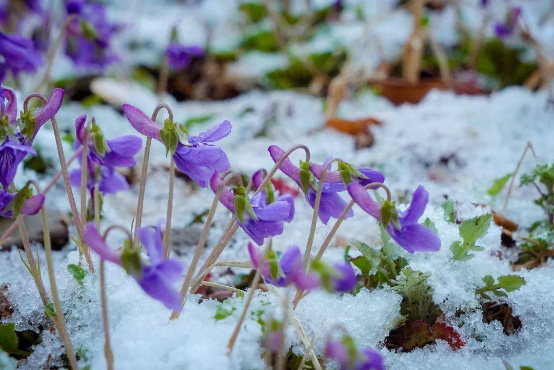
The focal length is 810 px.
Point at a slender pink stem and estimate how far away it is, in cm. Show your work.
Position in the image: (202, 240)
Endpoints: (172, 319), (231, 172)
Size in pixels = sqrt((231 - 172)^2 + (319 - 172)^2) = 158 px
True size ≈ 3.1 cm
Distance = focal length * true size / size in pixels = 810 * 3.1 / 158 = 15.9 cm
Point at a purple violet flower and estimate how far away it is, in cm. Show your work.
Position in the image: (192, 151)
Endpoints: (123, 111), (229, 167)
Size in pixels = sqrt((229 - 123)^2 + (167 - 111)^2) = 120 px
True size ≈ 2.4 cm
Distance = focal length * true size / size in pixels = 810 * 2.4 / 120 = 16.2 cm
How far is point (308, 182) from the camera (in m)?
0.165
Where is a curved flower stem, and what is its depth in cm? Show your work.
Position in the image: (66, 179)
Endpoints: (38, 93), (93, 272)
Size in pixels = sqrt((93 - 38)^2 + (272 - 93)^2) = 187 px
True size ≈ 3.9 cm
Distance = focal length * true size / size in pixels = 810 * 3.9 / 187 = 16.9 cm
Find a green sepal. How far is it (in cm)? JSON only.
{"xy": [98, 139], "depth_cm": 16.8}
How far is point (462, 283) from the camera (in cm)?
17.4
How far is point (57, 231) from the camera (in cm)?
21.8
